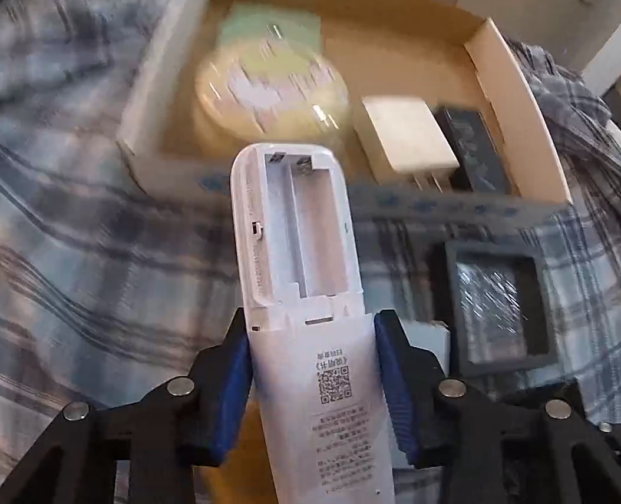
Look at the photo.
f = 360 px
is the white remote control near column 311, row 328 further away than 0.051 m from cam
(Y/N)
Y
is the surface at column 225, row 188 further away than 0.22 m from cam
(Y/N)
N
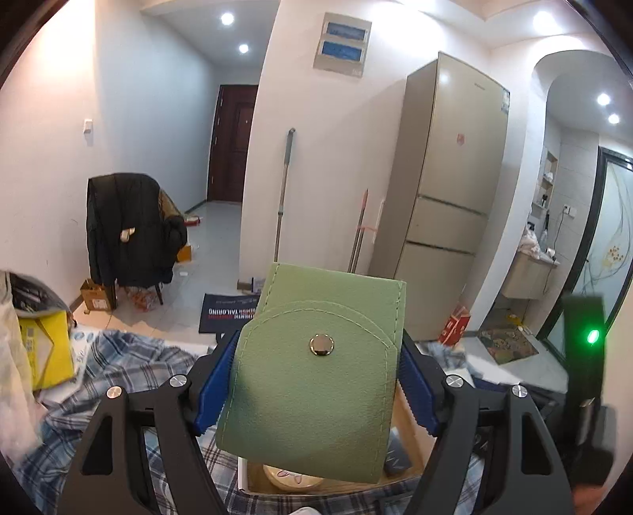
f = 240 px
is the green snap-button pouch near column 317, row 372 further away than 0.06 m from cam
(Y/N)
Y
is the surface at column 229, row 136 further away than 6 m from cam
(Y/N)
N
